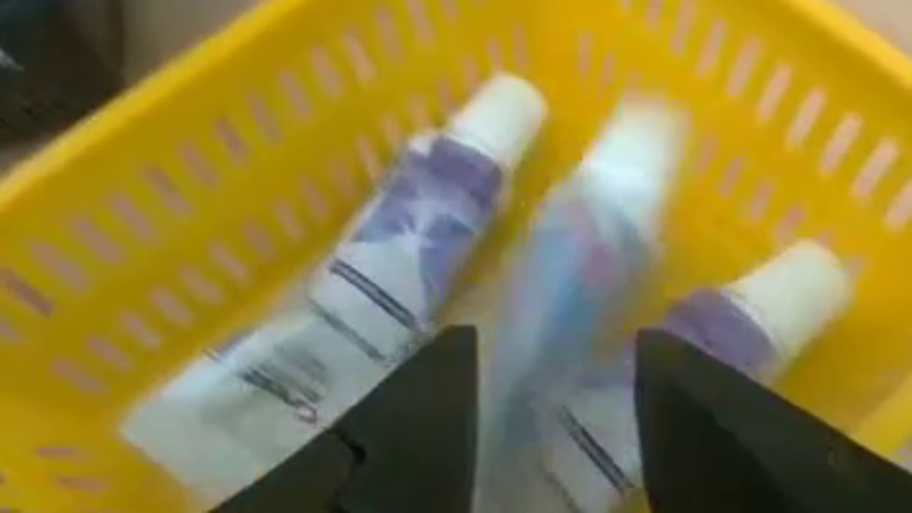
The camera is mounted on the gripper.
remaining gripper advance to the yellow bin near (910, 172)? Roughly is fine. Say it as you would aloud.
one inch
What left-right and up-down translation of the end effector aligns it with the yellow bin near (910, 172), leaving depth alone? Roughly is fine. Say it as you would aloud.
two inches right, one inch up
